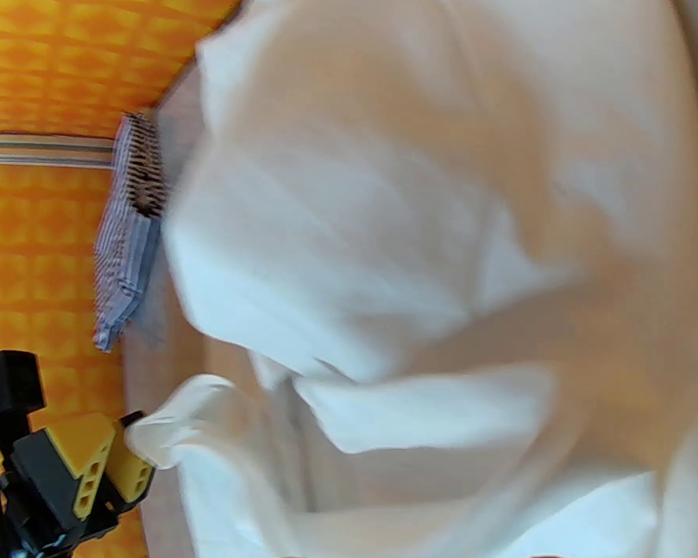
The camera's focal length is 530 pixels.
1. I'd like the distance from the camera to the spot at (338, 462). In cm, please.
20.8 cm.
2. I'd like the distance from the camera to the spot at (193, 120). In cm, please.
40.1 cm.
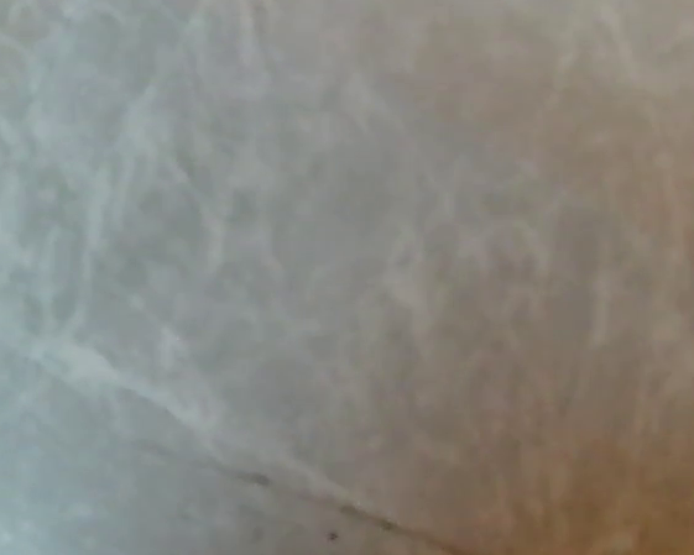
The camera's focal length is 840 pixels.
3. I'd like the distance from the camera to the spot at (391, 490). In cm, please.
8.2 cm.
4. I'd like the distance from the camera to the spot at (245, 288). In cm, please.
8.6 cm.
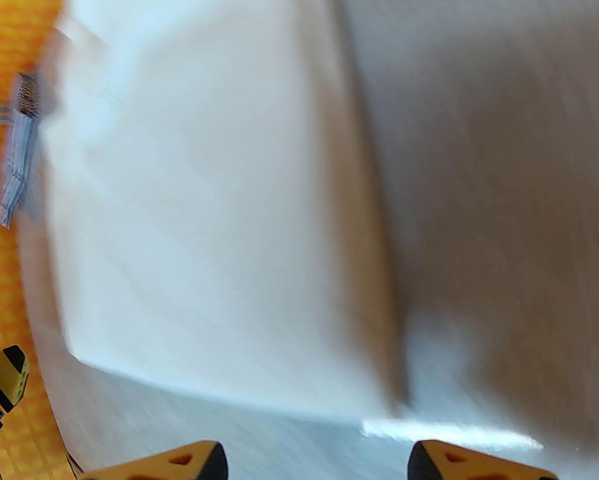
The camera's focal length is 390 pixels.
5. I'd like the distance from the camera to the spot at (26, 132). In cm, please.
42.5 cm.
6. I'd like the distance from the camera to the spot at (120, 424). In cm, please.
26.6 cm.
